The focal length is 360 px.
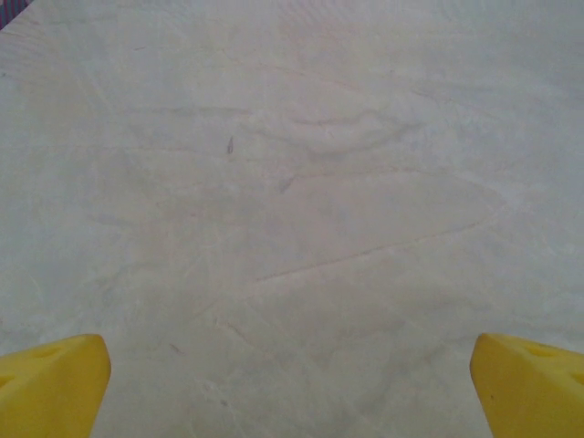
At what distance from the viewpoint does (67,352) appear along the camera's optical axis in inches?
3.24

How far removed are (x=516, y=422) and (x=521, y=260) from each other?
8.5 centimetres

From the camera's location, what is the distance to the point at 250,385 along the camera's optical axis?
0.125 metres

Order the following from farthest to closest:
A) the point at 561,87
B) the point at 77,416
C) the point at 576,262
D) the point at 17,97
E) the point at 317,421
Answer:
the point at 17,97, the point at 561,87, the point at 576,262, the point at 317,421, the point at 77,416

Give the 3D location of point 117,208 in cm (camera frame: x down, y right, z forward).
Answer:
(-0.6, -8.4, 17.6)

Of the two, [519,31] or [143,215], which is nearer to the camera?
[143,215]

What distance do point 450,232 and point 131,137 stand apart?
17.8 cm

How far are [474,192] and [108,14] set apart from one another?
0.324 m

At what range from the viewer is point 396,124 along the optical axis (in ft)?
0.652

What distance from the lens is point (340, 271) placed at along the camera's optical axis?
0.149 m

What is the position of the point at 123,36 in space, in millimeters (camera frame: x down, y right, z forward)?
(-146, -129, 281)

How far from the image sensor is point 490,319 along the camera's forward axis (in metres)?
0.133

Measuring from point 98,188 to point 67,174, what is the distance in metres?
0.023

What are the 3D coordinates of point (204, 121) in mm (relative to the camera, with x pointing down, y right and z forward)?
(-58, -48, 211)

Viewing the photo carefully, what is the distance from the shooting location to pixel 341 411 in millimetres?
118

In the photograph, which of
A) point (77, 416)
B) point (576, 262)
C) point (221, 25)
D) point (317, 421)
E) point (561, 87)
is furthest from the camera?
point (221, 25)

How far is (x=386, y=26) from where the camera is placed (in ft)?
0.861

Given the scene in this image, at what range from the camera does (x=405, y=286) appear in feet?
0.468

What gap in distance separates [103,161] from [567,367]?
0.211 m

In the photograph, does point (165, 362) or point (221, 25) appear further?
point (221, 25)

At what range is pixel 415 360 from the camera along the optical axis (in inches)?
4.97

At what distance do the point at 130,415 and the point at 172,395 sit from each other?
0.59 inches

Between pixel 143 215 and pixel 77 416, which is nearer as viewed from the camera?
pixel 77 416
